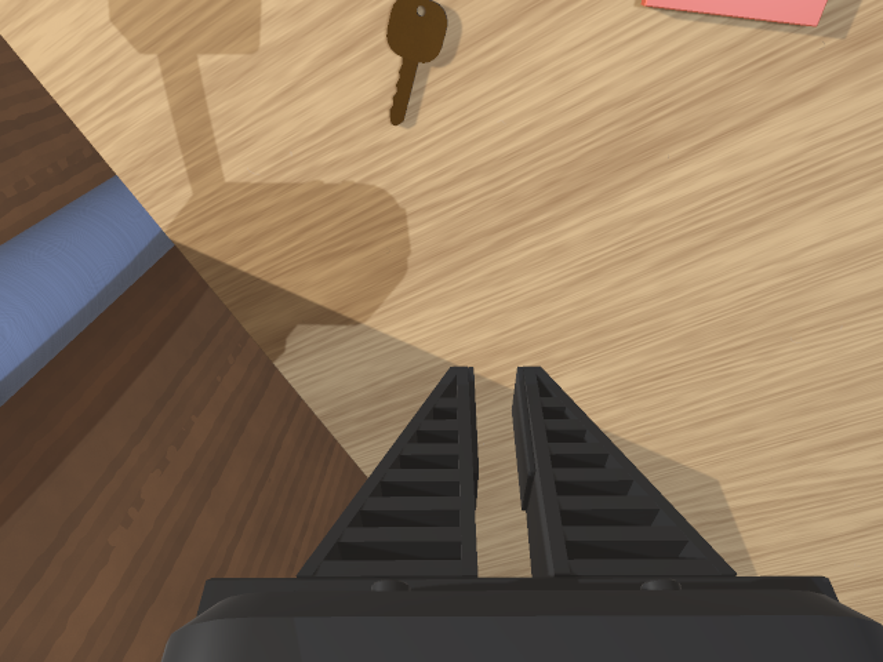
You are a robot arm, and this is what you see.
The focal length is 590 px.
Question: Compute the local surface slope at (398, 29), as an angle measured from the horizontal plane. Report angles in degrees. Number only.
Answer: 0

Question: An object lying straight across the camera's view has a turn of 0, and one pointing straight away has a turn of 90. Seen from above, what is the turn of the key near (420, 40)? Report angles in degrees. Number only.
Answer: 74

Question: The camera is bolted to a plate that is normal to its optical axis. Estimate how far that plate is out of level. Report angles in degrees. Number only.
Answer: 34

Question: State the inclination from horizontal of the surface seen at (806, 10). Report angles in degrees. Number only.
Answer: 0

